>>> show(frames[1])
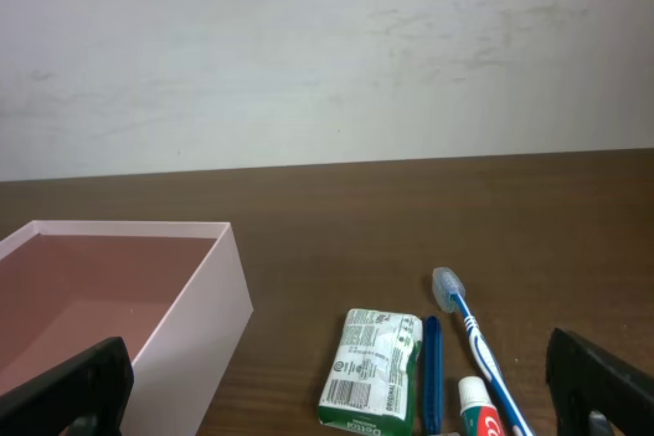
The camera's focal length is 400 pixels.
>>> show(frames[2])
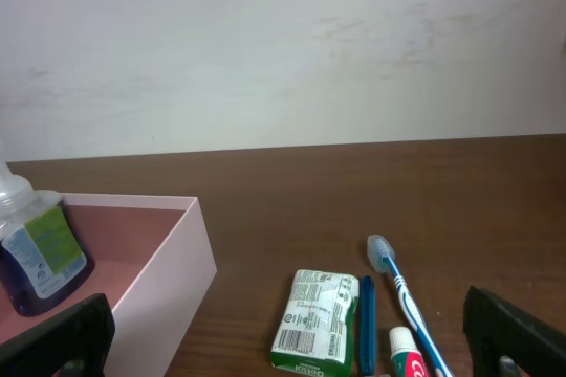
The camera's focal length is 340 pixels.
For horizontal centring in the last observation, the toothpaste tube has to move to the left.
